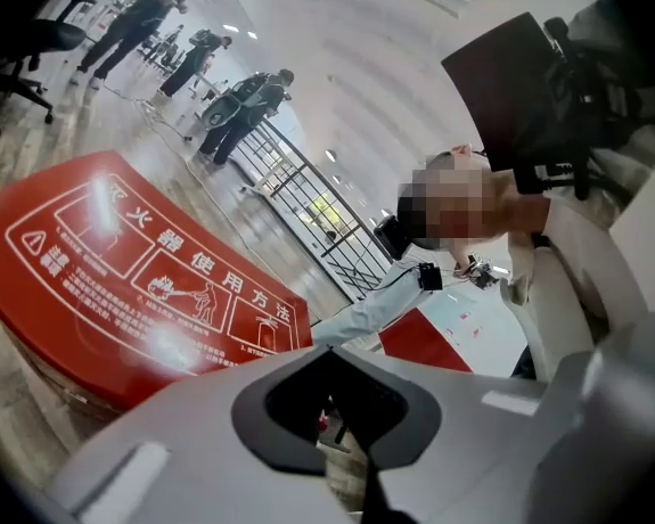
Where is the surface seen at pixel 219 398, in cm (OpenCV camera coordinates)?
(-4.2, 5.2, 4.9)

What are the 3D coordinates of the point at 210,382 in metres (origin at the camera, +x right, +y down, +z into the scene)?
(-0.051, 0.052, 0.057)

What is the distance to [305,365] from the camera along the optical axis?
8.0 cm

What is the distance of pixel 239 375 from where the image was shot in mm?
66

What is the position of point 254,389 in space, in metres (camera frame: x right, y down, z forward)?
(-0.030, 0.052, 0.058)

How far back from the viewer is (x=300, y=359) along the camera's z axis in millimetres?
86

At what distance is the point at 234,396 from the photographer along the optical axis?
0.169 feet

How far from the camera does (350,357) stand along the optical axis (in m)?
0.088

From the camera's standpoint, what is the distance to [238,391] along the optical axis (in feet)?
0.181

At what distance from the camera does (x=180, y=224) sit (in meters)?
0.167

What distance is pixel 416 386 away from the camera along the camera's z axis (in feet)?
0.193

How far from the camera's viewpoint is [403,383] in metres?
0.062
